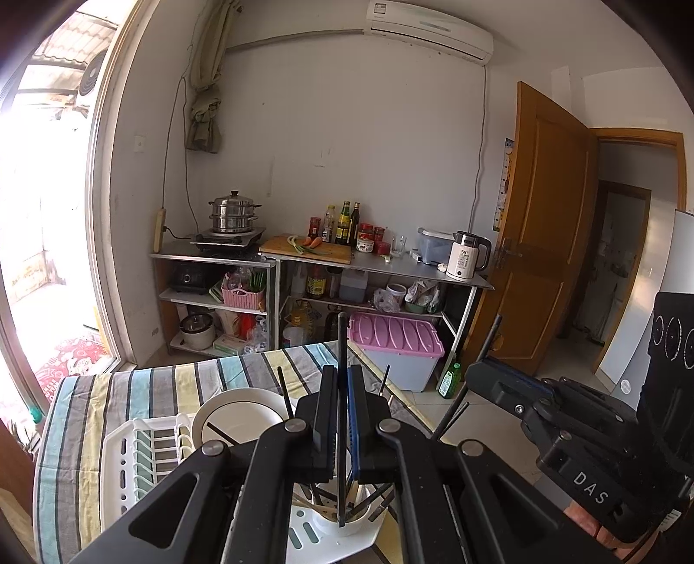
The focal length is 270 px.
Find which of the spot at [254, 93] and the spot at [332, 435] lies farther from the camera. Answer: Of the spot at [254, 93] and the spot at [332, 435], the more distant from the viewpoint is the spot at [254, 93].
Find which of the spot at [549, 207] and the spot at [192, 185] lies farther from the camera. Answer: Of the spot at [549, 207] and the spot at [192, 185], the more distant from the viewpoint is the spot at [192, 185].
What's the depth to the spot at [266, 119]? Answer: Seen from the camera, the spot at [266, 119] lies at a depth of 1.31 meters.
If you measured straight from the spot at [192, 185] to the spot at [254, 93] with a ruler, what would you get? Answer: Straight-line distance, the spot at [192, 185] to the spot at [254, 93]: 0.73 meters.
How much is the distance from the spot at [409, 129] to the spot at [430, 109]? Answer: The spot at [409, 129] and the spot at [430, 109] are 0.21 meters apart.
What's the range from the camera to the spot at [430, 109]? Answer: Along the camera's viewing axis, the spot at [430, 109] is 1.27 meters out.
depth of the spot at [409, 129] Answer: Judging by eye, the spot at [409, 129] is 1.34 meters from the camera.
